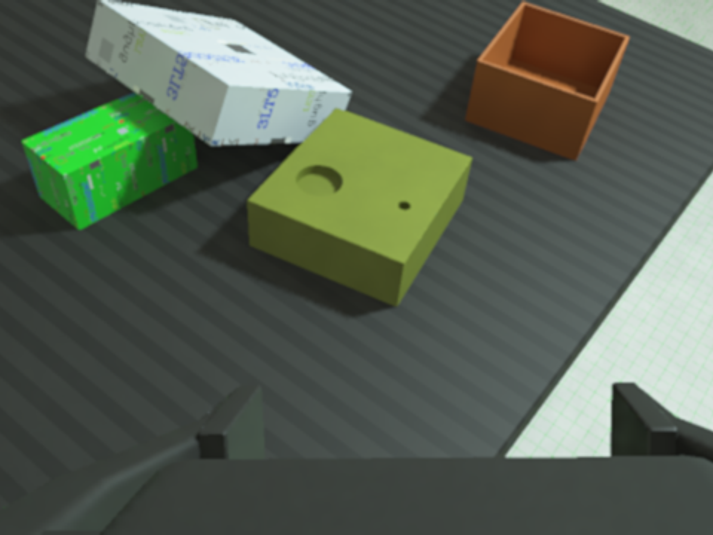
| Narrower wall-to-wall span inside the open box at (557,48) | 9.8 cm |
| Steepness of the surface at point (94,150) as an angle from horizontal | 1 degree |
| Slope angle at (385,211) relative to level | 0 degrees |
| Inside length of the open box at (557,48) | 11.6 cm |
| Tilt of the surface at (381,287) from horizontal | 90 degrees |
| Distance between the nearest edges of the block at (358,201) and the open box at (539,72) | 10.0 cm |
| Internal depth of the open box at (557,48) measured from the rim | 5.7 cm |
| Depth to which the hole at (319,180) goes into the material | 0.8 cm |
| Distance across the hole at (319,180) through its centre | 3.2 cm |
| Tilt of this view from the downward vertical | 43 degrees |
